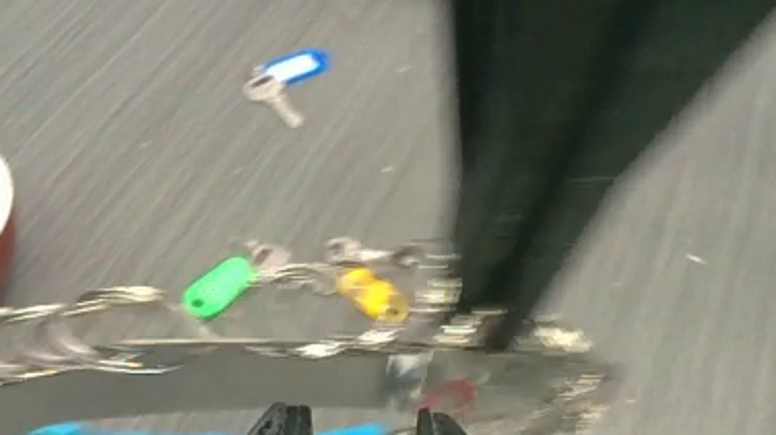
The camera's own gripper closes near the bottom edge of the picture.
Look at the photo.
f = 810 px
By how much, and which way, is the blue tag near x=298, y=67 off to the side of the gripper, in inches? Left: 1.9in.
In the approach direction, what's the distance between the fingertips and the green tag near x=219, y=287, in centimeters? 21.9cm.
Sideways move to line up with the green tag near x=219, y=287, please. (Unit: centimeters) Left: 8.2cm.
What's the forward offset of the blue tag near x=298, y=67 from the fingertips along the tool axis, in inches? 15.9in.
